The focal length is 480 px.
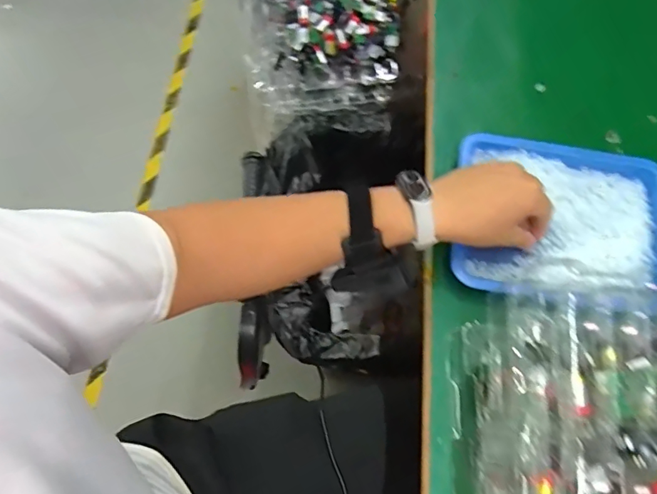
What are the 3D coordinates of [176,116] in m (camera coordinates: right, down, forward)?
(-0.460, -0.394, 1.486)

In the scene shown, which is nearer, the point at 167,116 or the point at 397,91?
the point at 397,91

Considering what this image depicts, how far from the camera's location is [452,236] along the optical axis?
414 millimetres

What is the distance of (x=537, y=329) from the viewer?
36.4cm

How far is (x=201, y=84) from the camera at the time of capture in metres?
1.480

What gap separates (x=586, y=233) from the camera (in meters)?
0.482

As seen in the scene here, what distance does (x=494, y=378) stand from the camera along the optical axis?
38.1 cm

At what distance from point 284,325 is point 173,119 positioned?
1.057 m

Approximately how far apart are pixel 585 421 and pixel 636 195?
0.282 metres

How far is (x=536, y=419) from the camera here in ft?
1.134

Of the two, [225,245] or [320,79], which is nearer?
[225,245]

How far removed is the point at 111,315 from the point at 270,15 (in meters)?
0.759

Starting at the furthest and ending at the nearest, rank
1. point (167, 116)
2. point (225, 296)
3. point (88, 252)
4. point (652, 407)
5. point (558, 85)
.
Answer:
point (167, 116) > point (558, 85) > point (225, 296) > point (652, 407) > point (88, 252)

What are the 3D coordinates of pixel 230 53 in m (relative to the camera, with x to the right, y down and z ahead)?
(-0.284, -0.560, 1.426)

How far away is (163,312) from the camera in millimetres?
371

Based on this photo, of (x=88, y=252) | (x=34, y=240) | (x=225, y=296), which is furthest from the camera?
(x=225, y=296)

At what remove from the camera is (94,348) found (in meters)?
0.305

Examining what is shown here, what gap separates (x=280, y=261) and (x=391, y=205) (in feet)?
0.361

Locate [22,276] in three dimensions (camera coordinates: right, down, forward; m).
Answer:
(-0.155, 0.015, 0.248)

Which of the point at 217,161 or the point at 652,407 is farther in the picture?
the point at 217,161

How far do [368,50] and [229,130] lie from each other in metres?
0.817

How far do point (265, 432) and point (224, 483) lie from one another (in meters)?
0.063

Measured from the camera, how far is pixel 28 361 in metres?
0.236
